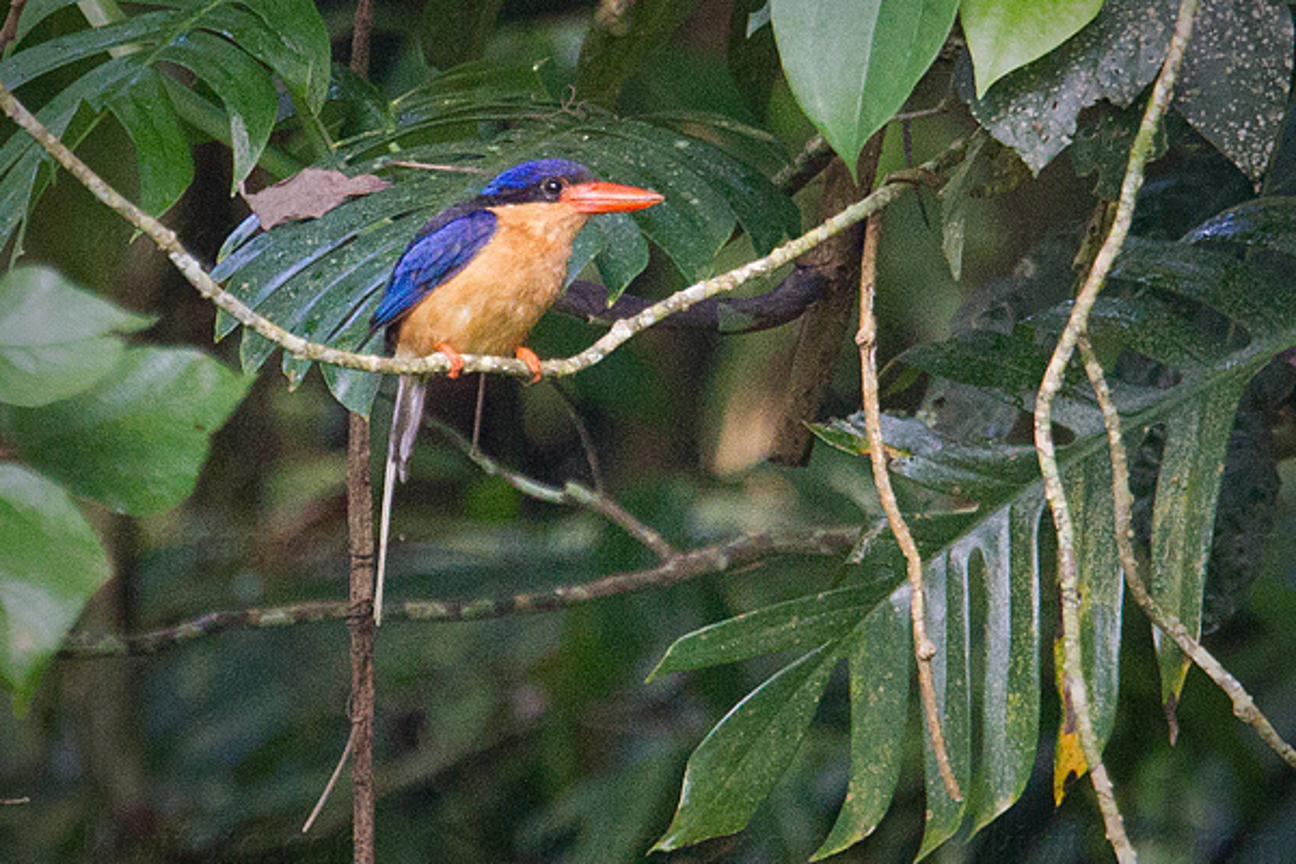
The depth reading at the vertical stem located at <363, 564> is 69.0 cm.
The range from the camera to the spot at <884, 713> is 58.5 cm.
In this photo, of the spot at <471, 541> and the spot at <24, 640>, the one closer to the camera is the spot at <24, 640>.
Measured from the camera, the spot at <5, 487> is 38.2 cm away.
